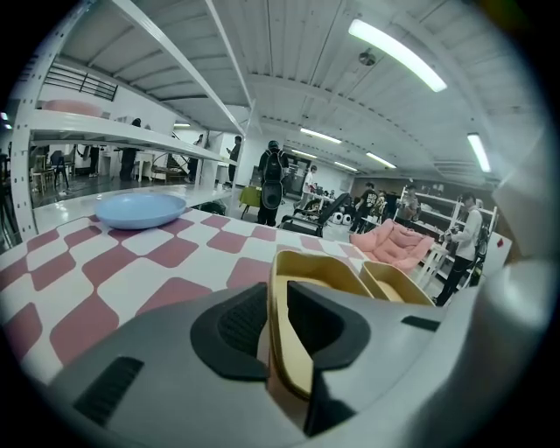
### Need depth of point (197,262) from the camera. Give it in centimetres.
about 19 centimetres

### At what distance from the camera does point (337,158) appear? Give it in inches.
about 193 inches

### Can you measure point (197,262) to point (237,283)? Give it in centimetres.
about 8 centimetres

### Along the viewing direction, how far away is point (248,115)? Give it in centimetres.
about 154 centimetres

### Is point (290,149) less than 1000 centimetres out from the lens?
yes

